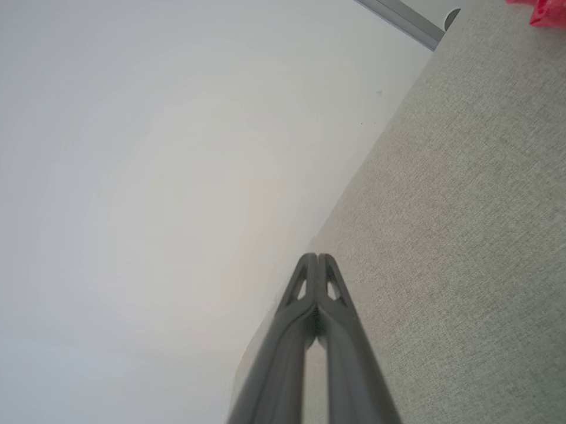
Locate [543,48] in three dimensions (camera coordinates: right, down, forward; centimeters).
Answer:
(16.0, -10.1, 15.7)

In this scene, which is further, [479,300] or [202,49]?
[202,49]

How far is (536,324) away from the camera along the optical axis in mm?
120

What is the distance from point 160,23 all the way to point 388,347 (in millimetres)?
518

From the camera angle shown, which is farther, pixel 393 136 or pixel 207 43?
pixel 207 43

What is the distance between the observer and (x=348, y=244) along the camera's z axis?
1.039 feet

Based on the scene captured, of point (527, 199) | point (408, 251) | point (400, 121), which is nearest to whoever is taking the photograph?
point (527, 199)

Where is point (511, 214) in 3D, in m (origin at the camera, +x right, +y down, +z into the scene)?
(0.125, 0.001, 0.146)

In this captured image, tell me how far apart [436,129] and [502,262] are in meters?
0.134

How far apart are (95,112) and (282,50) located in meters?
0.317

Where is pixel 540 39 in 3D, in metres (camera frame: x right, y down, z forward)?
(0.162, -0.109, 0.161)

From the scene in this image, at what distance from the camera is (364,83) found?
1.684ft

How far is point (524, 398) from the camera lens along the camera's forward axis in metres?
0.116

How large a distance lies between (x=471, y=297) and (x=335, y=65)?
1.504 ft

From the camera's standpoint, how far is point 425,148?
0.240 meters

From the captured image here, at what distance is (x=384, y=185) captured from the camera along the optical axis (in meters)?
0.287

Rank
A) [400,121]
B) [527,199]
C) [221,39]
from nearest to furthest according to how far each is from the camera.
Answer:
[527,199], [400,121], [221,39]

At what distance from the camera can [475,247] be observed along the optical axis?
0.529ft

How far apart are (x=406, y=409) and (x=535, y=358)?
0.296ft

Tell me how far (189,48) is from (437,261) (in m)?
0.471

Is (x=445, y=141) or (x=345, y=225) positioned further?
(x=345, y=225)

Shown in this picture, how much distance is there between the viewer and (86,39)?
44.3 centimetres

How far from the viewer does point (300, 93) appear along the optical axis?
516 mm
